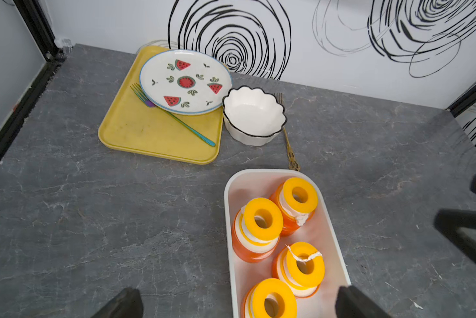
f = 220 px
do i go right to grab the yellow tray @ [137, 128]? No
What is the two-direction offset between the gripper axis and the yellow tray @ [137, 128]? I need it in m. Left 0.198 meters, down 0.035 meters
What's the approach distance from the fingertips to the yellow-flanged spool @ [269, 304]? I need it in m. About 0.127 meters
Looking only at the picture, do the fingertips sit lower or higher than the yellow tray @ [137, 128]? Lower
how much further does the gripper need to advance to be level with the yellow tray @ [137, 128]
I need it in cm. About 35.7 centimeters
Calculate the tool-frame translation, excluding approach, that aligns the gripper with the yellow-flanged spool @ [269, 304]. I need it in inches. Right 1.7 inches, down 7.8 inches
